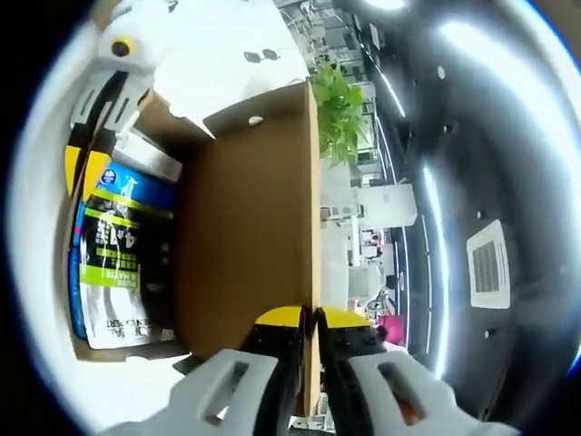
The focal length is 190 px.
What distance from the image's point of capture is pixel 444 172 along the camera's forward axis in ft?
9.293

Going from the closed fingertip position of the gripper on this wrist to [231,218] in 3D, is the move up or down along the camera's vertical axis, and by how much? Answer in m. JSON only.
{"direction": "up", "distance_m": 0.059}

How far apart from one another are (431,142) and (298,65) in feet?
11.054

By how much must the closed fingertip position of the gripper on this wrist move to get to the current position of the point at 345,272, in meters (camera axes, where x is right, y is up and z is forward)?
(0.202, -0.214, 0.837)

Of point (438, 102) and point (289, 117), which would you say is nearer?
point (289, 117)

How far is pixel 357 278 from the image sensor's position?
2.398m

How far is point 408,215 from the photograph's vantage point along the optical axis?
16.881ft

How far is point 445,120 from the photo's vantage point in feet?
7.445

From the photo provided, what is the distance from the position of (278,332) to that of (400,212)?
586.1 centimetres

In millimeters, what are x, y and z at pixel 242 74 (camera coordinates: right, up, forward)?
(-197, 469, 447)

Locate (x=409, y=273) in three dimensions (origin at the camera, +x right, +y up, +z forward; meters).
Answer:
(3.087, -1.533, 4.866)

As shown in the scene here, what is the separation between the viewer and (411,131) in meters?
3.766

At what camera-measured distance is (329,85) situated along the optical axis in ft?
1.426

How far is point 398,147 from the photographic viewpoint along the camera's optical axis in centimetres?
469.7

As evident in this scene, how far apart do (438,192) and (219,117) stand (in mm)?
4111

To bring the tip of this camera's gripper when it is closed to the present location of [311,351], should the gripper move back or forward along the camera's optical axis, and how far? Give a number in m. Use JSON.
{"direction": "back", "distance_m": 0.030}

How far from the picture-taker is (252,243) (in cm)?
16.6

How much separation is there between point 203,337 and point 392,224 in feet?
19.036

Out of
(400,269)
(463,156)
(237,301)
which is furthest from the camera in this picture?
(400,269)

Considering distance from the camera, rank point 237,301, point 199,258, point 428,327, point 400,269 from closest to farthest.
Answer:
point 237,301
point 199,258
point 428,327
point 400,269

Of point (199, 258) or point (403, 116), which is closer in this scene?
point (199, 258)

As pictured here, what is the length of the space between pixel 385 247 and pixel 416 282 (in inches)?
59.44

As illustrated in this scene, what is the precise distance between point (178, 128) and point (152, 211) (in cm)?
12.1

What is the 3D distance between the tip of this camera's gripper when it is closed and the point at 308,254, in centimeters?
3.4

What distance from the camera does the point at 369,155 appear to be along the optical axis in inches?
213.37

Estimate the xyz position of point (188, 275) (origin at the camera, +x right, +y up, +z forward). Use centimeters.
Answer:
(-13.7, -6.3, 18.7)

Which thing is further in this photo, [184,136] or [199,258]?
[184,136]
